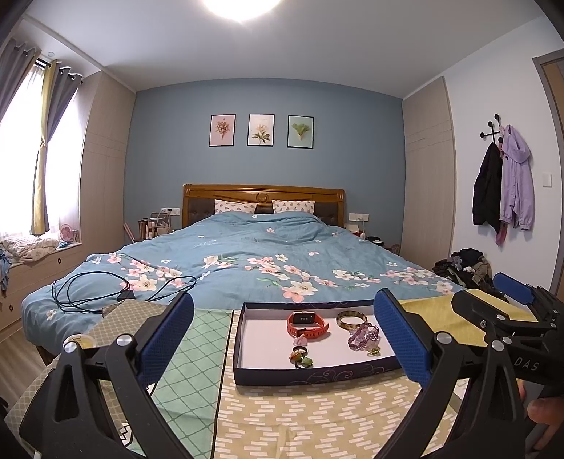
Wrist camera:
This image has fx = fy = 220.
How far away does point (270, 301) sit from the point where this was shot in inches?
approx. 24.1 inches

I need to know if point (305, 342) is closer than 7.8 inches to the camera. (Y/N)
N

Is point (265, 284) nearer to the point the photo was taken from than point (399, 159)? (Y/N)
Y

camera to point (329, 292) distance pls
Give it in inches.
approx. 27.9 inches

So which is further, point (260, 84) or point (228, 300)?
point (260, 84)

